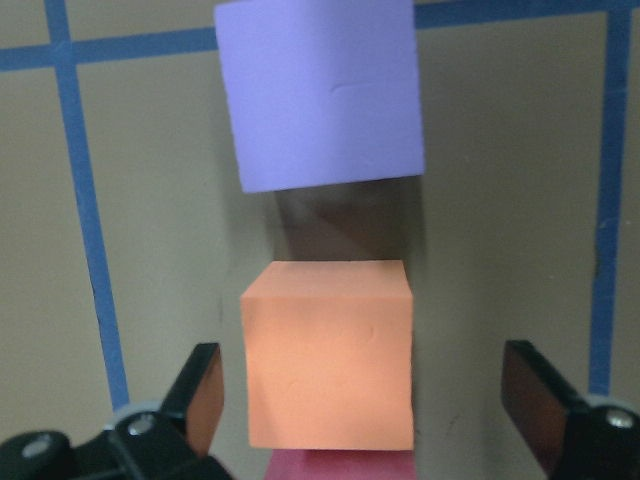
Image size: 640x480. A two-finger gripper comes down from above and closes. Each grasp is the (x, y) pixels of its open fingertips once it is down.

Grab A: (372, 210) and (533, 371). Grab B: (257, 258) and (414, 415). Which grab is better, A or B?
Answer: B

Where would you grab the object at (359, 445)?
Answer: [[236, 342], [434, 342]]

